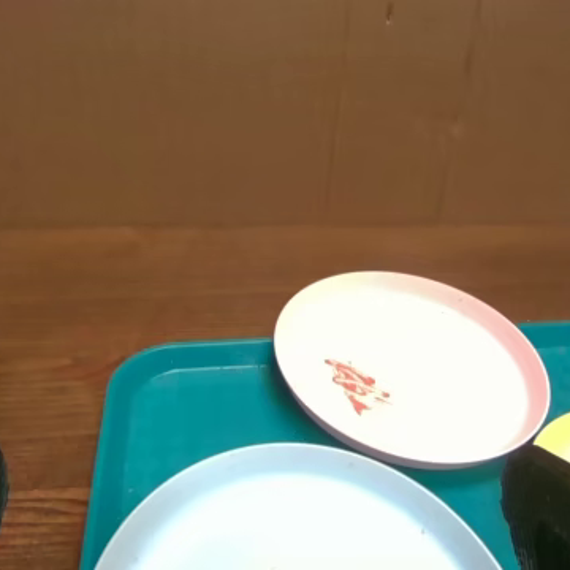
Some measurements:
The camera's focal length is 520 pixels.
**To push the plate located at (x=415, y=372) aside, should the gripper travel along the left or right part of the frame?**
right

**After a horizontal flip of this frame, like a selfie preview, where would the plate located at (x=415, y=372) appear: left or right?**
left

